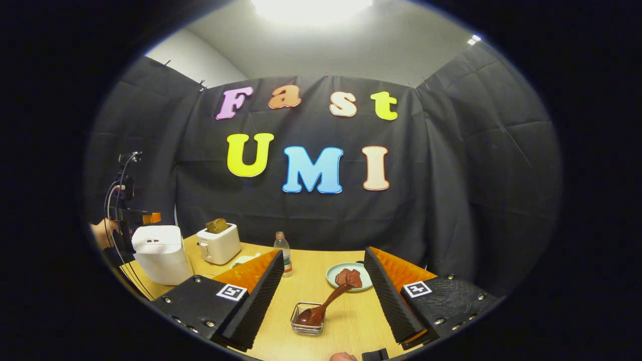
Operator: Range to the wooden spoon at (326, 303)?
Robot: Looks like 28.5 cm.
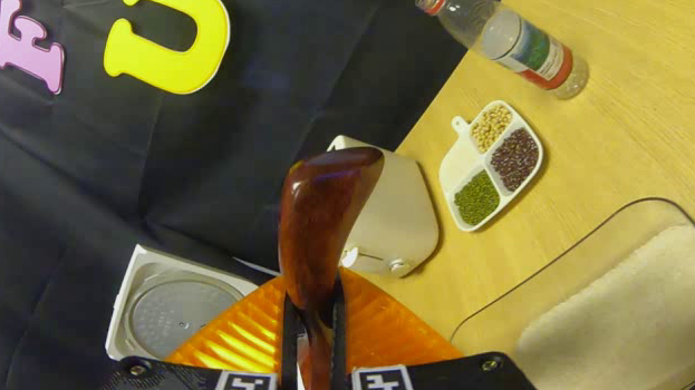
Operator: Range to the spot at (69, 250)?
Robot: Looks like 93.6 cm.
